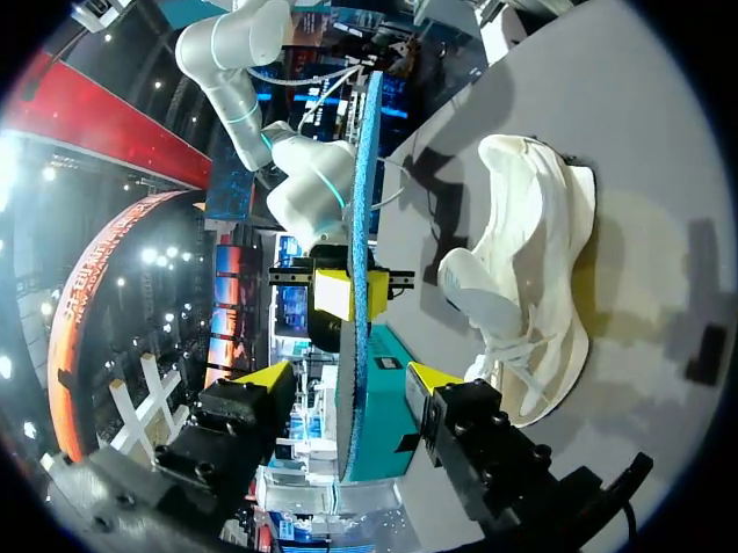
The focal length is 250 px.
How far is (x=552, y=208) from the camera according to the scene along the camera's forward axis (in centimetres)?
14.1

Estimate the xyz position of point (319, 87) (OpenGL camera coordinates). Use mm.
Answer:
(-495, 1979, -1970)

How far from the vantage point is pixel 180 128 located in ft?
11.371

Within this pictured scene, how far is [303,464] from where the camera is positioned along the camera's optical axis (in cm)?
419.7

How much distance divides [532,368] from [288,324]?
19.224ft

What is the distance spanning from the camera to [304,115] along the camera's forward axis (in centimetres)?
200.3

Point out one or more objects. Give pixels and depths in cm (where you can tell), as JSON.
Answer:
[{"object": "insole", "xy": [366, 206]}, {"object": "shoe", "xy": [527, 277], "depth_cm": 14.8}]

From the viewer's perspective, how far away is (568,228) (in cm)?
15.2

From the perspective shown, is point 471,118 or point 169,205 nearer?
point 471,118

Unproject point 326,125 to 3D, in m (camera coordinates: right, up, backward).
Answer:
(-0.411, 1.508, -2.098)

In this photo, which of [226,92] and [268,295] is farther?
[268,295]

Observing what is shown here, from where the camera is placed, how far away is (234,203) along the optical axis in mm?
2084

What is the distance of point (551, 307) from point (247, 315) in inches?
242.08

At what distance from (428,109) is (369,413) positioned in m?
2.688

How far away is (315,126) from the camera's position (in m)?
2.056

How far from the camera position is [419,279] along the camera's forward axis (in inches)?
22.68

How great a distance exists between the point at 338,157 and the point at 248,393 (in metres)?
0.351

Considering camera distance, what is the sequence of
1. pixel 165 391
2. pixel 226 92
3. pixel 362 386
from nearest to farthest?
pixel 362 386, pixel 226 92, pixel 165 391
